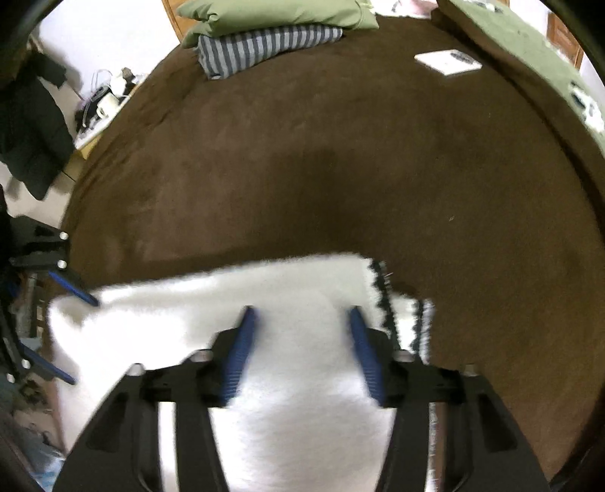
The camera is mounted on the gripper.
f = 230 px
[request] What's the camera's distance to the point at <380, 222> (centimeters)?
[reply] Its depth is about 18.2 cm.
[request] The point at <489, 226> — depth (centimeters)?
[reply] Maybe 16.3 cm.
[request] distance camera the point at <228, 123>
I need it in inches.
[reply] I'd say 10.1 in.
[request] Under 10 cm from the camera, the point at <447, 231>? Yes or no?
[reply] no
